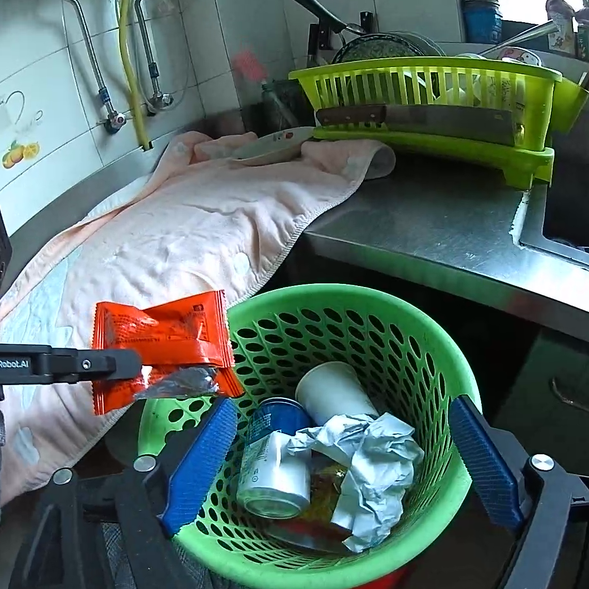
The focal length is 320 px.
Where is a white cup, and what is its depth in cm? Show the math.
Pixel: (337, 389)
Edges: (307, 413), (360, 383)
Span in pixels = √((360 − 307)² + (413 − 383)²) = 61 px
Physical span ≈ 6.1 cm
Distance = focal length × physical span ÷ span in pixels = 320 × 6.1 ÷ 61 = 32.0 cm
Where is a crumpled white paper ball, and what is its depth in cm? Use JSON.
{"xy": [372, 469], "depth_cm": 22.1}
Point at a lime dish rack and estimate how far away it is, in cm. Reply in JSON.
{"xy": [434, 98], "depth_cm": 34.5}
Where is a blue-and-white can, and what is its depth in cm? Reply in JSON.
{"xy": [275, 459], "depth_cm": 24.4}
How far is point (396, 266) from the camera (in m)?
0.300
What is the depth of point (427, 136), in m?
0.377
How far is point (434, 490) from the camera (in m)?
0.186
